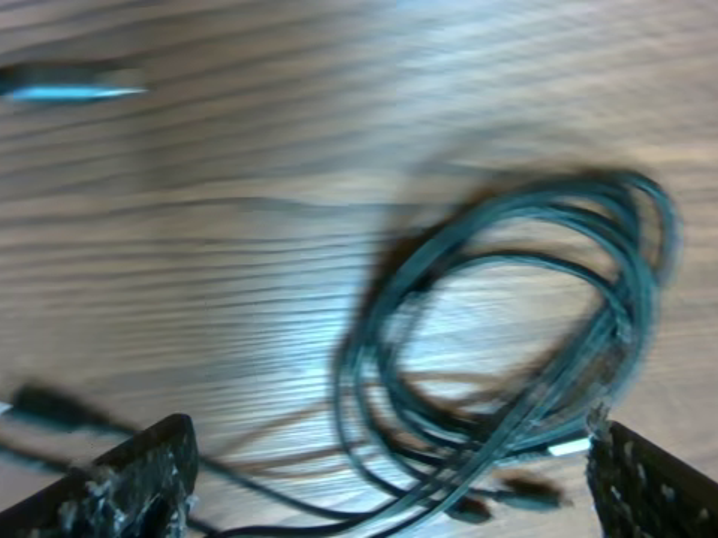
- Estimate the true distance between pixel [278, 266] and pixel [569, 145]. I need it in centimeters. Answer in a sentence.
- distance from pixel [278, 266] to pixel [569, 145] is roughly 11.2 centimeters
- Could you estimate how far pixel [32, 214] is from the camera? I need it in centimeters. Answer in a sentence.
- From the viewpoint of this photo, pixel [32, 214] is 16.5 centimeters away.
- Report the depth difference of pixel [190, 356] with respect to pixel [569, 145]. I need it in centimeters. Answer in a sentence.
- From the viewpoint, pixel [190, 356] is farther than pixel [569, 145] by approximately 3.2 centimeters.
